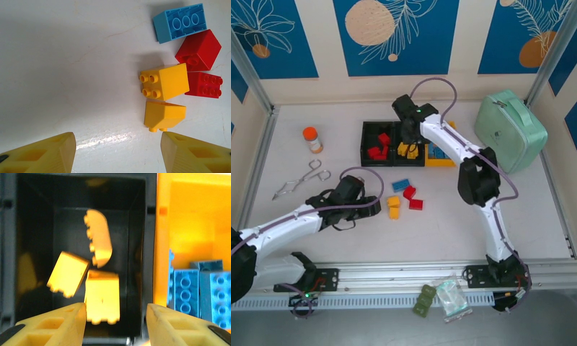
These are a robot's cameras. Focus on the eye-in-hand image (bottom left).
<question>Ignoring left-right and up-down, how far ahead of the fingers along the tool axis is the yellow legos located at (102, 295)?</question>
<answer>It's 3.7 cm.</answer>
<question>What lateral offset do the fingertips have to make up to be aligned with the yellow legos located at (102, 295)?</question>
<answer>Something like 1.4 cm to the left.</answer>
